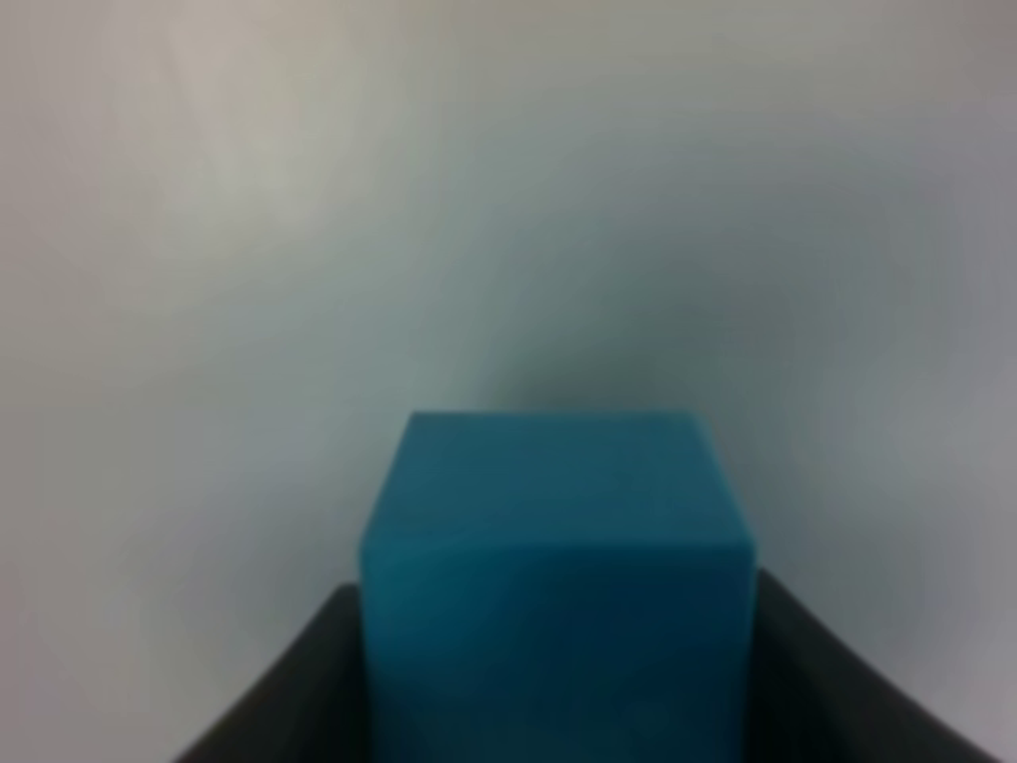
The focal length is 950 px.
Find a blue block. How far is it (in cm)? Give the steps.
Position in the image: (560, 563)
Edges: (363, 588), (754, 588)
Span in pixels = 754 − 363 = 391 px
Physical span ≈ 4.0 cm
Distance = focal length × physical span ÷ span in pixels = 950 × 4.0 ÷ 391 = 9.7 cm
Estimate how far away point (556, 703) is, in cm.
10.1
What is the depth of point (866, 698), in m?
0.09
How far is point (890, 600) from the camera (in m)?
0.23
